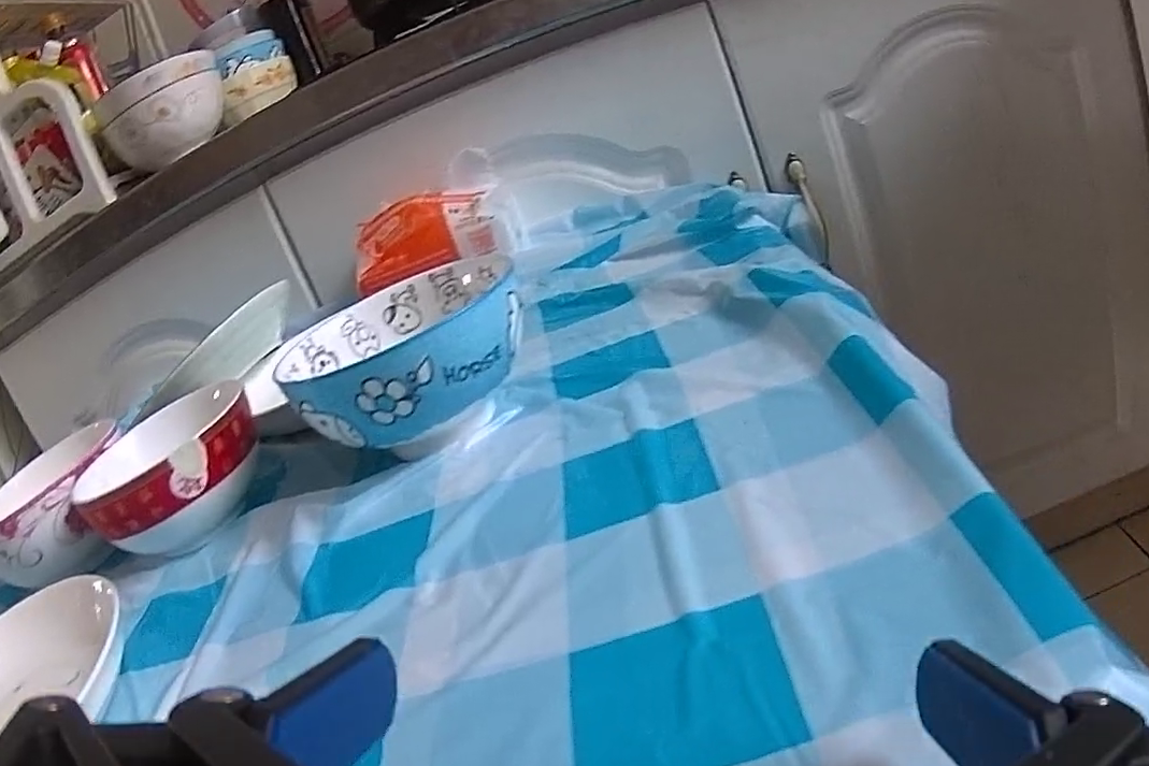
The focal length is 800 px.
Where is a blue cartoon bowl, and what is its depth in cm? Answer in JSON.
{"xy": [398, 372], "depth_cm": 30.3}
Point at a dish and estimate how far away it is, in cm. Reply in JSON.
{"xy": [171, 478], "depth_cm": 31.9}
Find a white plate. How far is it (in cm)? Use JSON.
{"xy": [52, 644], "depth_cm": 28.9}
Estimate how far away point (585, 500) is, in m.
0.283
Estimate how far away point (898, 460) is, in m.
0.241
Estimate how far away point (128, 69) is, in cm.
84.9
